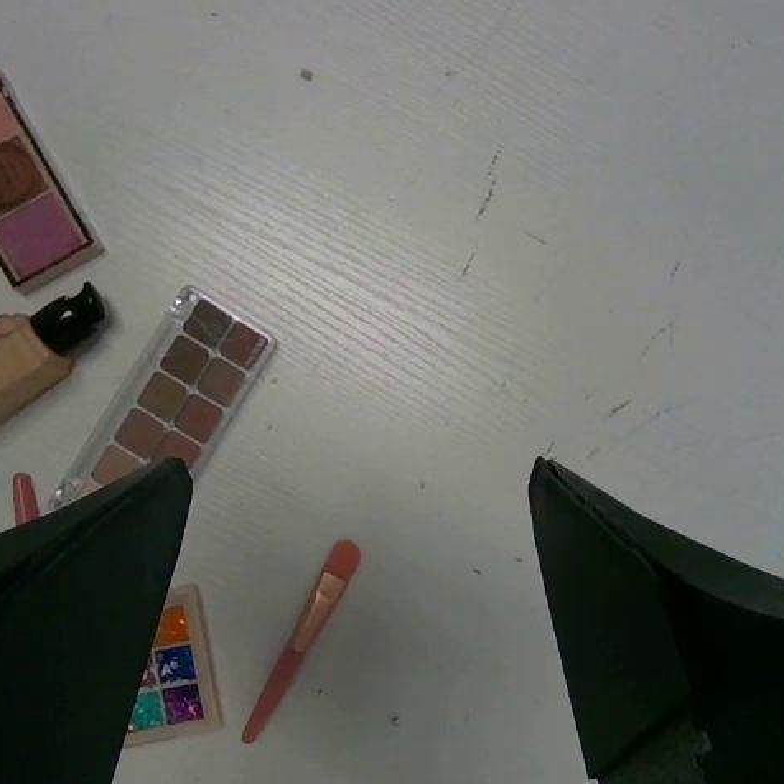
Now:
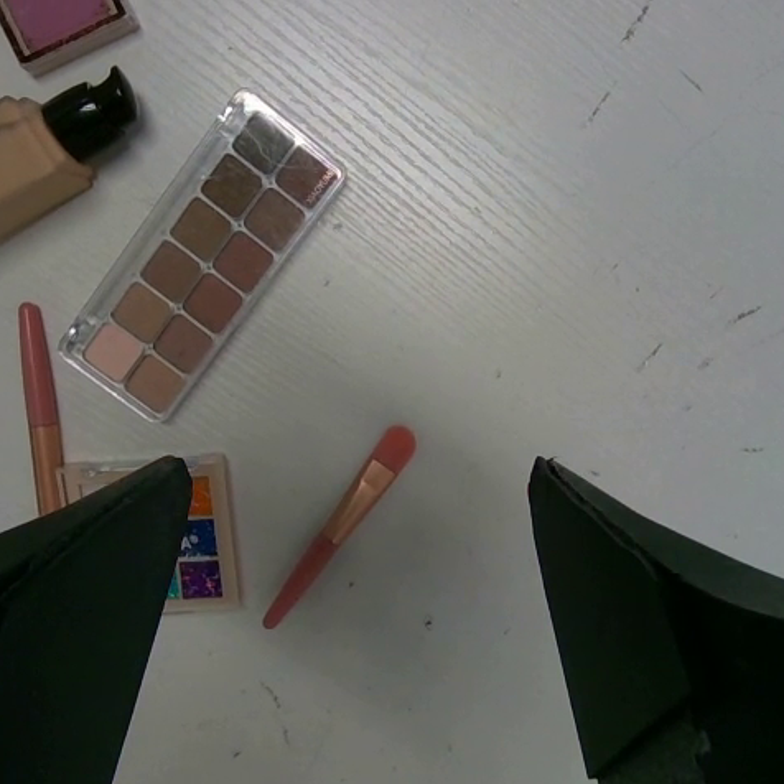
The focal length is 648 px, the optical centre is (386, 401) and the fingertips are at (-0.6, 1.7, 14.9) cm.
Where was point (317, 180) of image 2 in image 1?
[252, 347]
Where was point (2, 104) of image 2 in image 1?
out of view
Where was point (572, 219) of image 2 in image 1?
[462, 352]
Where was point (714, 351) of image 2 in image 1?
[598, 442]
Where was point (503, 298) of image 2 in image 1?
[416, 421]
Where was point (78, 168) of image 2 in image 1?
[60, 361]
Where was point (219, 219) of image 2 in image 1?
[177, 387]
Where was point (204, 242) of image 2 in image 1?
[166, 406]
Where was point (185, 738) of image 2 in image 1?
out of view
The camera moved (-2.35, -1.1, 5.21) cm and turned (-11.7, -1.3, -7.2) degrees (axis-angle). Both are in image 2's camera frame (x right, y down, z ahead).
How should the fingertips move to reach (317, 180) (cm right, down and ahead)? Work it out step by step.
Match in image 1: (252, 347)
Lens distortion: small
Without the rotation = (252, 347) rotated by (11.7, 1.3, 7.2) degrees = (279, 194)
Shift in x = 279 − 317 = -38 px
Pixels from centre = 279 − 386 = -107 px
Depth = (focal length × move right − pixels from centre × move ahead) ÷ shift = (648 × (-2.35) − (-107) × 5.21) ÷ (-38) = (-1522.8 − (-557.47)) ÷ (-38) = -965.33 ÷ (-38) = 25.4 cm
Right of the camera = (x − centre x) × depth ÷ focal length = (317 − 386) × 25.4 ÷ 648 = -2.7 cm
Down from the camera = (y − centre y) × depth ÷ focal length = (180 − 401) × 25.4 ÷ 648 = -8.7 cm
From the fingertips = (right, down, depth) − fingertips = (-2.7, -8.7, 25.4) − (-0.6, 1.7, 14.9) = (-2.1, -10.4, 10.5) cm
Between the fingers? no
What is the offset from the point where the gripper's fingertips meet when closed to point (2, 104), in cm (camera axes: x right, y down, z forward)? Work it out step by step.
Match in image 1: out of view, so can't triangulate
Depth by eye ≈ 22.5 cm
Right of the camera ≈ -13.5 cm
Down from the camera ≈ -10.5 cm
From the fingertips = (right, down, depth) − fingertips = (-13.5, -10.5, 22.5) − (-0.6, 1.7, 14.9) = (-12.9, -12.2, 7.6) cm
Between the fingers? no
